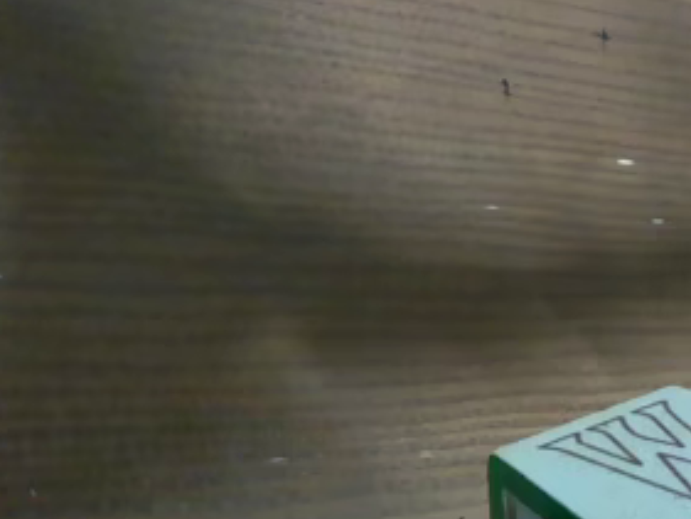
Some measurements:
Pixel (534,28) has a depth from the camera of 196 millimetres.
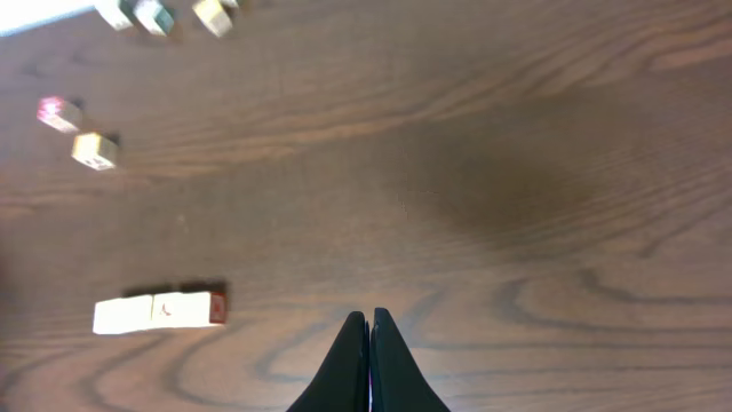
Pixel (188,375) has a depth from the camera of 362 millimetres.
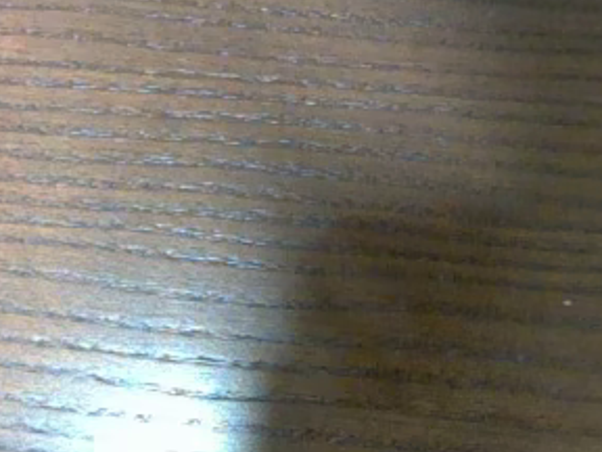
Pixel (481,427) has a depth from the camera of 105 millimetres.
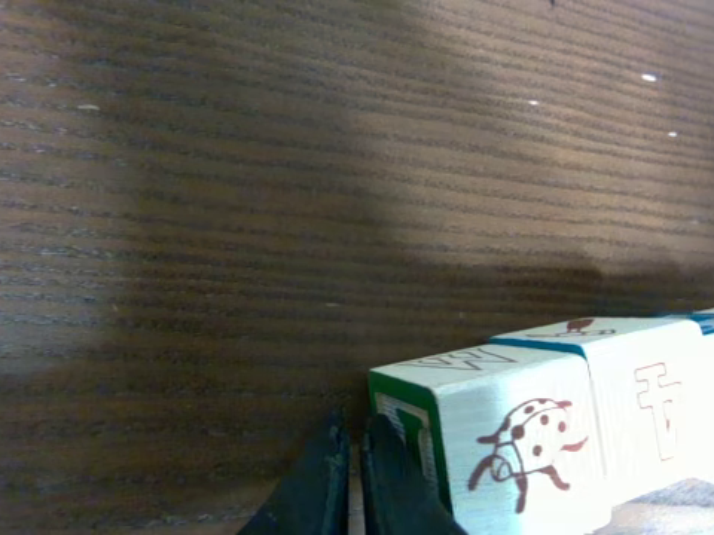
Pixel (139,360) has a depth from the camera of 85 millimetres.
